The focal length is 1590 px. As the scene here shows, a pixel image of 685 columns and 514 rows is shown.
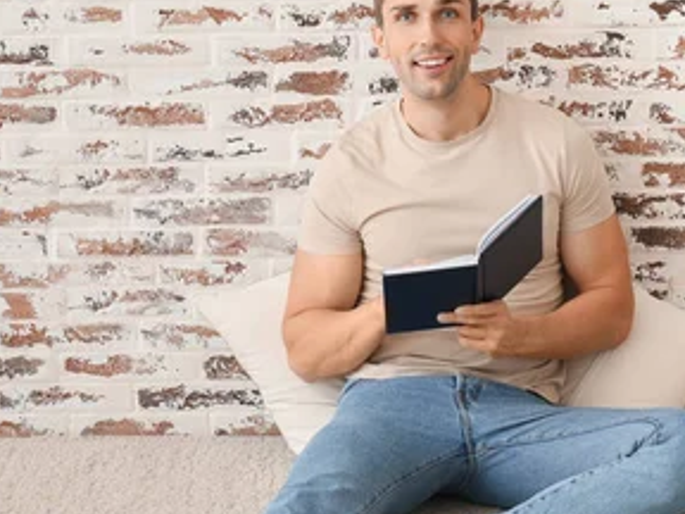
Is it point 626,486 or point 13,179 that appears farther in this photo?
point 13,179

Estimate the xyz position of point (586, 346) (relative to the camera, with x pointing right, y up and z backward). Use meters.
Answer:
(0.49, -0.18, -3.20)

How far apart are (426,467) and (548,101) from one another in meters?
0.90

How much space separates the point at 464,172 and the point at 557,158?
191mm

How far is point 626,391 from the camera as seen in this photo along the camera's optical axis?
3323mm

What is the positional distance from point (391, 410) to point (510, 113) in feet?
2.16

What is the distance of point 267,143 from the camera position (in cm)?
345

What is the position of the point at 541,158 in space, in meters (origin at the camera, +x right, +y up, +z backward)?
(0.40, 0.20, -3.18)

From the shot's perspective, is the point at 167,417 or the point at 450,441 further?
the point at 167,417

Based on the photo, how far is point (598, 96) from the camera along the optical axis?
3.42 m

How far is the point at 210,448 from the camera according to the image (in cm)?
353

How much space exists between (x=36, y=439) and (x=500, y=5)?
141 centimetres

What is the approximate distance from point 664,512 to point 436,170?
31.9 inches

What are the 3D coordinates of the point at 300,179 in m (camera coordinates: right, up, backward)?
(-0.09, 0.17, -3.47)

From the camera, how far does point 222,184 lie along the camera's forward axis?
3.47m

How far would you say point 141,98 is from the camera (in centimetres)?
343

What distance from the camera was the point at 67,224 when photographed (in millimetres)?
3494

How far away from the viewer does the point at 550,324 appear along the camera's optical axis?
312 centimetres

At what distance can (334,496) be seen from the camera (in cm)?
278

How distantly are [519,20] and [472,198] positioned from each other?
1.56 ft
